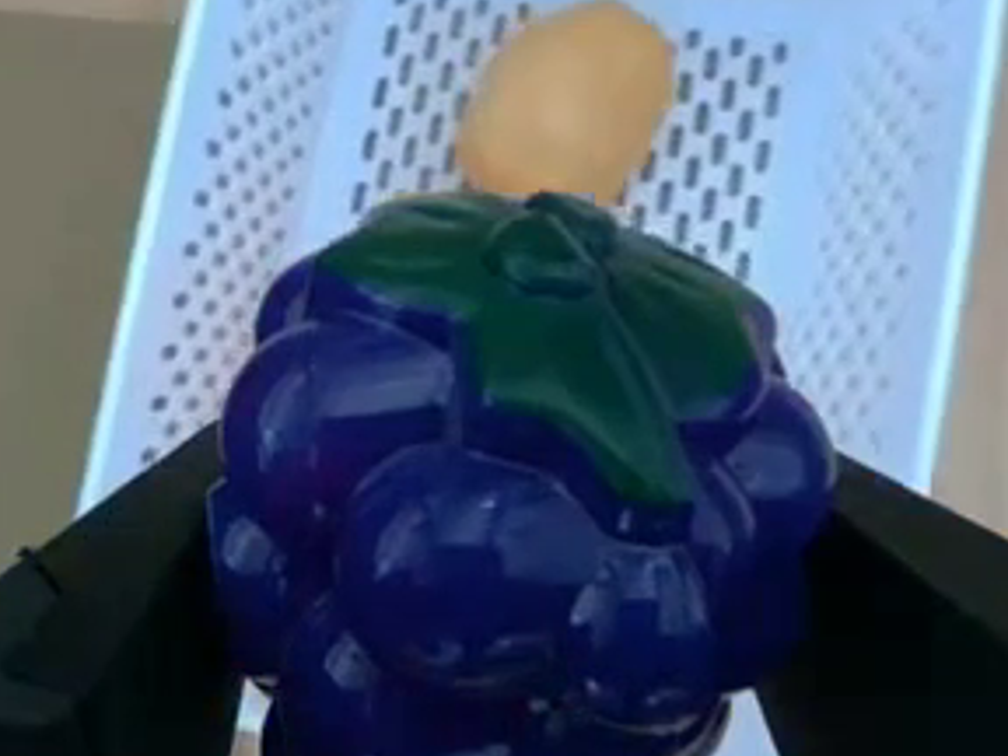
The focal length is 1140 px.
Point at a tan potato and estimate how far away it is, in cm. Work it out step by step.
Location: (575, 82)
Edge pixels: (491, 66), (647, 144)
Size in the image = √((647 − 491)² + (144 − 66)²) = 174 px
Real size ≈ 4.1 cm
Depth = focal length × real size ÷ size in the image = 1140 × 4.1 ÷ 174 = 26.9 cm
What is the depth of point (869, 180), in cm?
24.5
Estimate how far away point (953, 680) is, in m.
0.07
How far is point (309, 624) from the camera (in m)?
0.07
